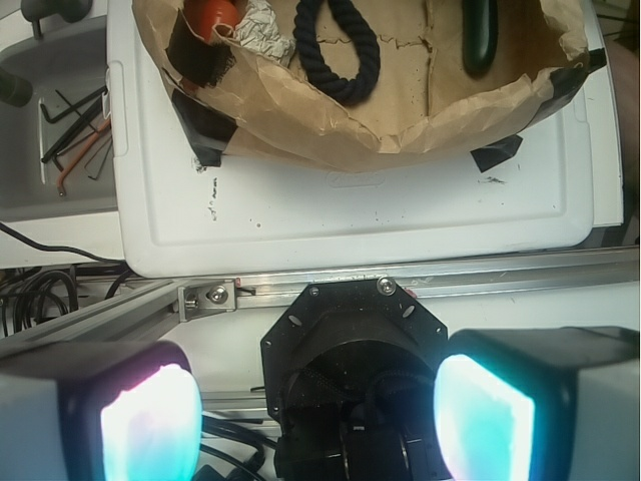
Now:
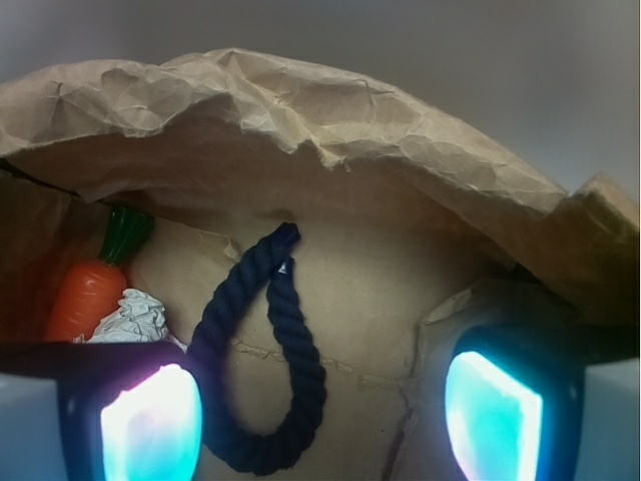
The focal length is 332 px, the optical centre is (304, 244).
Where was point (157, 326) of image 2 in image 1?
[279, 34]
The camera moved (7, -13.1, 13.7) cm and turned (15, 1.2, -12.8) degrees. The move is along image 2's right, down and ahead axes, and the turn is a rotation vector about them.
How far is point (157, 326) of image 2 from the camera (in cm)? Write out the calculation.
In image 1: (279, 34)
Lens distortion: too large to triangulate
Estimated depth ≈ 14.5 cm
